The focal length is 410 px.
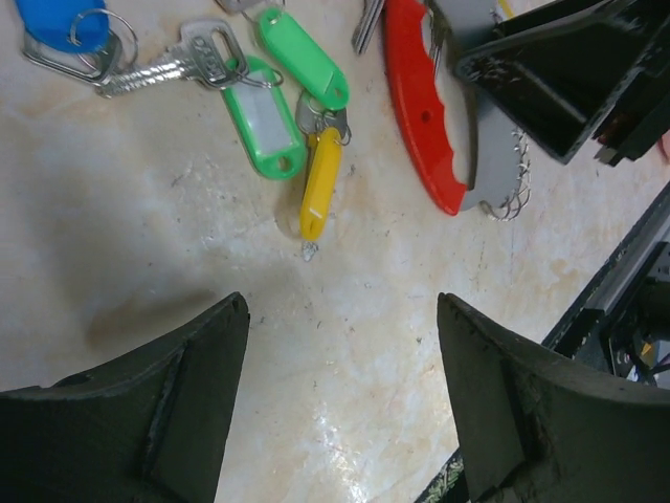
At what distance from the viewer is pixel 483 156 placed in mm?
247

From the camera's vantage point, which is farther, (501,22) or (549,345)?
(549,345)

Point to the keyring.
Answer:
(420,115)

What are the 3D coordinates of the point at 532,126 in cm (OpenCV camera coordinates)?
(9.7, -6.4, 20.6)

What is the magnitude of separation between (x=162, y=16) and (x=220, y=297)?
0.328 feet

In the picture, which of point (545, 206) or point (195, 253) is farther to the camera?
point (545, 206)

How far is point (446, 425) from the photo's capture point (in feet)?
0.816

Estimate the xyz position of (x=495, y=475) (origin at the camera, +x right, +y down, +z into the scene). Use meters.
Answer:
(0.035, 0.051, 0.092)

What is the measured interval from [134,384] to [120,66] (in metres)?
0.108

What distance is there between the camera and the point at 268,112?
0.159 metres

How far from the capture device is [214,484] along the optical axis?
11.2cm

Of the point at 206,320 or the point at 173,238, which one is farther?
the point at 173,238

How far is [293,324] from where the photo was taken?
0.581ft

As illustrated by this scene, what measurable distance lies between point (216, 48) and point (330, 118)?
5.4 centimetres

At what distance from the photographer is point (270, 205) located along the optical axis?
6.57 inches

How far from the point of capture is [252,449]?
0.551 ft

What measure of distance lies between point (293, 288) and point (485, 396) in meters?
0.097

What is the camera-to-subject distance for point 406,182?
0.215 metres

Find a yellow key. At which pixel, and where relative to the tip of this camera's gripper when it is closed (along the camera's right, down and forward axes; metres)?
(318, 182), offset (-0.010, -0.047, 0.016)
